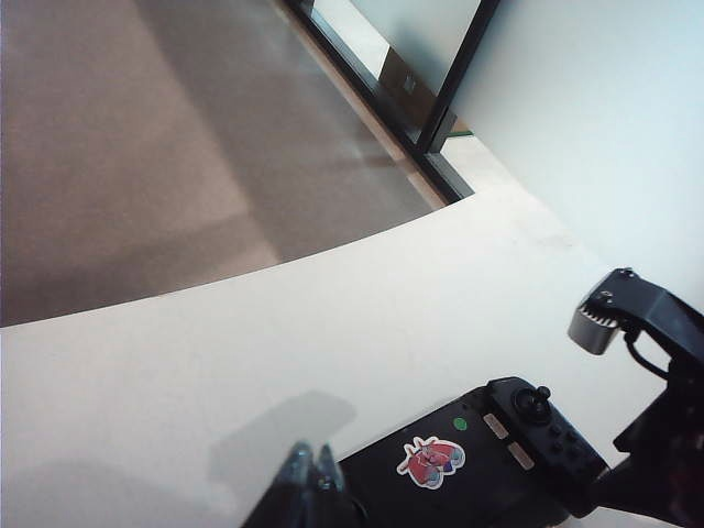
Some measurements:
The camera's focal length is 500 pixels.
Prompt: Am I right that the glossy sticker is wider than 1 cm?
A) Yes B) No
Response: A

